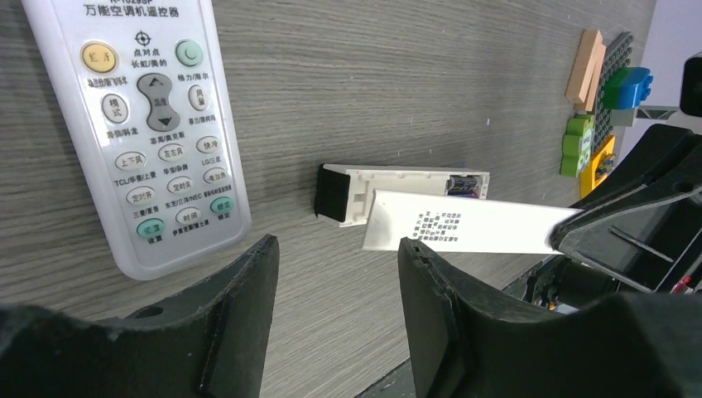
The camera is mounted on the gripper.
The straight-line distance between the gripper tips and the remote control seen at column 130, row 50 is 9.9 cm.
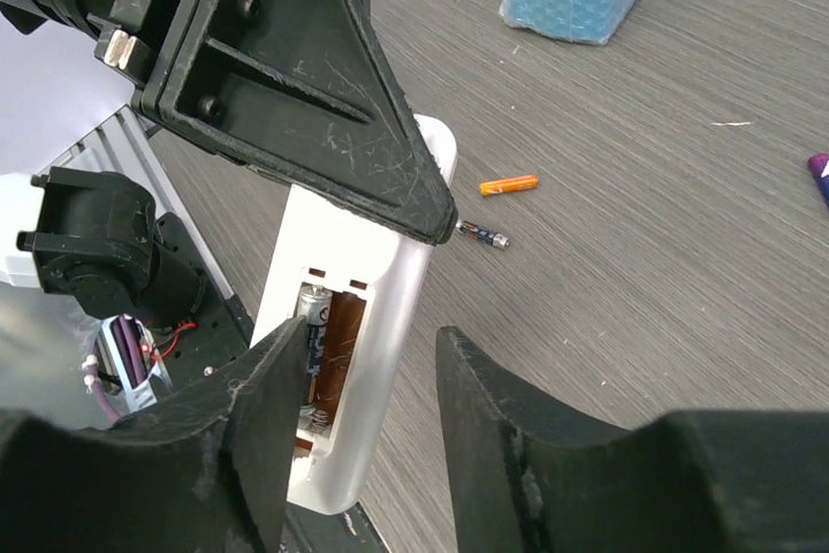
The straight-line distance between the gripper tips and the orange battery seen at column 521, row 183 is 27.3 cm.
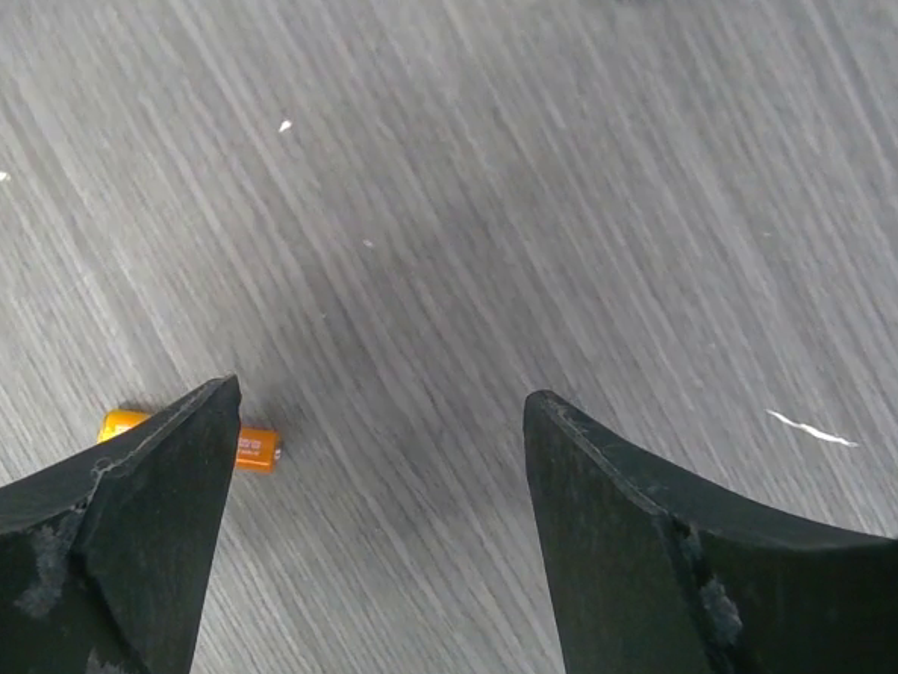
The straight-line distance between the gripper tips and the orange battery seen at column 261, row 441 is 3.5 cm.
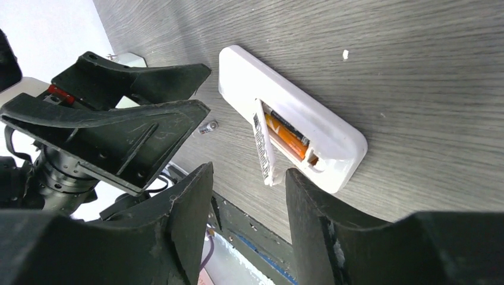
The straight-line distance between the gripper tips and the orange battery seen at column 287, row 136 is 4.1 cm.
